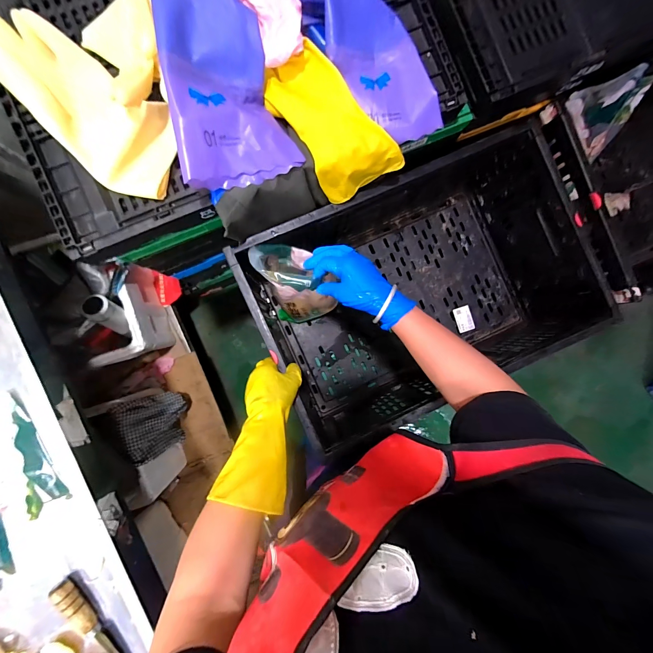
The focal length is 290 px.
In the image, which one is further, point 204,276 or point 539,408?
point 204,276

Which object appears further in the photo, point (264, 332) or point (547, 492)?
point (264, 332)

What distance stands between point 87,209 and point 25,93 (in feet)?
0.469

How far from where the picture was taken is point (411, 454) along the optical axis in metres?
0.284

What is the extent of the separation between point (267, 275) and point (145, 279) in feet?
2.205

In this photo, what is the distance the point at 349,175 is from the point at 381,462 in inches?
15.03

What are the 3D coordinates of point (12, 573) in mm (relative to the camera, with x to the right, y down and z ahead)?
(-483, 381, 449)

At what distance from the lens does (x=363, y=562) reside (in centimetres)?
20.2

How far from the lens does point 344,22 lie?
1.213ft

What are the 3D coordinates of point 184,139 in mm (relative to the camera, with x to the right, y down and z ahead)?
(-162, -214, 333)

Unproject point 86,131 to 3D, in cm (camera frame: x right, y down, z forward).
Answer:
(-31.4, -25.4, 38.1)

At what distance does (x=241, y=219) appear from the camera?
1.378ft

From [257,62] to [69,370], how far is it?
797mm

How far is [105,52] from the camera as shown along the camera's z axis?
0.377 metres

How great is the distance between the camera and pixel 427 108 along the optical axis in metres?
0.394

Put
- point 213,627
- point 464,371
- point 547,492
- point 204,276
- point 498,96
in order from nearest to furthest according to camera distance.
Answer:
point 547,492
point 213,627
point 464,371
point 498,96
point 204,276

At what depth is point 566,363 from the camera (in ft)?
4.508

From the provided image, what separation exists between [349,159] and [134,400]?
31.53 inches

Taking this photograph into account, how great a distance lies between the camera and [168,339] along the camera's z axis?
3.154 ft

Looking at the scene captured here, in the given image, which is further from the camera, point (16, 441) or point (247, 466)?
point (16, 441)

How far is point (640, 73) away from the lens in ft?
1.552

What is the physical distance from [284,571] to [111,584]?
43.5cm

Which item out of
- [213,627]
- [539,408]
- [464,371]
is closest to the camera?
[213,627]
